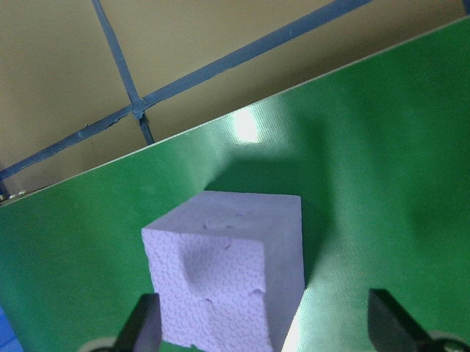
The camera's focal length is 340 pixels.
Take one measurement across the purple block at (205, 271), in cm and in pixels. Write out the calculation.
Physical size ≈ 8.1 cm
Edge pixels: (150, 271), (303, 271)
Size in pixels = 303 − 150 = 153 px
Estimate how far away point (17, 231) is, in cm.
29.2
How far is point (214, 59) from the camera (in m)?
0.254
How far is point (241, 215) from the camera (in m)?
0.166
